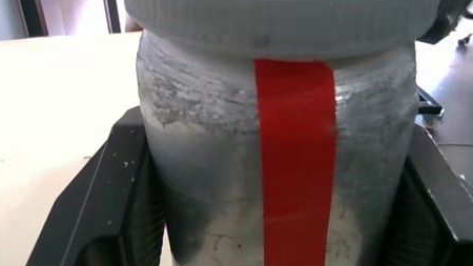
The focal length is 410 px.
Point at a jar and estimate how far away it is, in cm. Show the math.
Position in the image: (290, 263)
Endpoints: (146, 128), (411, 128)
Size in pixels = 411 - 146 = 265 px
Actual size: about 4.1 cm
Depth = focal length * actual size / size in pixels = 410 * 4.1 / 265 = 6.3 cm
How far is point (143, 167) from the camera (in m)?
0.070
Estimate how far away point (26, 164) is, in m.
0.336
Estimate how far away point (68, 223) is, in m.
0.061
